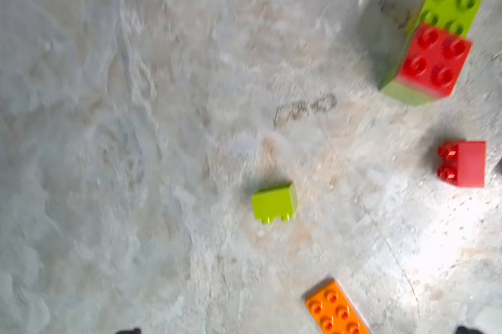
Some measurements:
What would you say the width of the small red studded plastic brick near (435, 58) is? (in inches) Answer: 1.3 inches.
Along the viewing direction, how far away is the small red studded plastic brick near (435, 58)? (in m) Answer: 0.189 metres.
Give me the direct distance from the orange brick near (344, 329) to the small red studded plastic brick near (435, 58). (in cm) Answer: 21.2 centimetres.
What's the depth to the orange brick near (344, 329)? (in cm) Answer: 27.7 centimetres.
